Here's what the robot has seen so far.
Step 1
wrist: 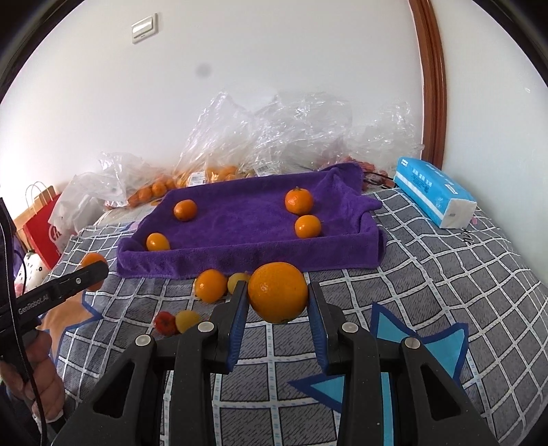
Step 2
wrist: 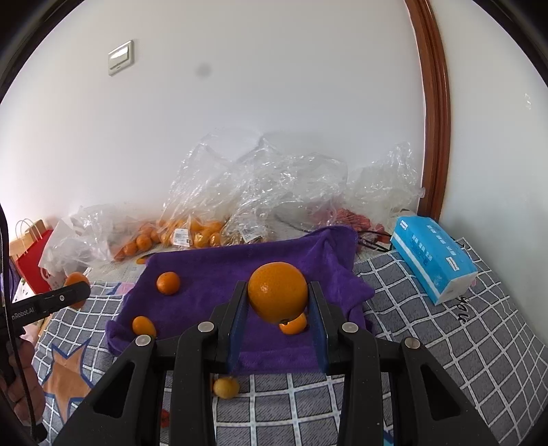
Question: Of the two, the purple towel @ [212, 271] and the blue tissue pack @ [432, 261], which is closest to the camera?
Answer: the blue tissue pack

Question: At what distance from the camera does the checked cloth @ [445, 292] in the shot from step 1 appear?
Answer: 0.169 meters

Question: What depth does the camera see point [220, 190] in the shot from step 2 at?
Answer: 0.431 meters

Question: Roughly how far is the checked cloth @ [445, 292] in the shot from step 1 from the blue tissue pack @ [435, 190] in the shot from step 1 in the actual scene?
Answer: 0.167 meters

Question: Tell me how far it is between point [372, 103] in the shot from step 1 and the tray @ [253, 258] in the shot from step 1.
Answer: 0.516 meters

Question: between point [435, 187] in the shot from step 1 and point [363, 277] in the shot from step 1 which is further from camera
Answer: point [435, 187] in the shot from step 1

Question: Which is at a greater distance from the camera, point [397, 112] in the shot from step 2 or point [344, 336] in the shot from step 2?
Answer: point [397, 112] in the shot from step 2

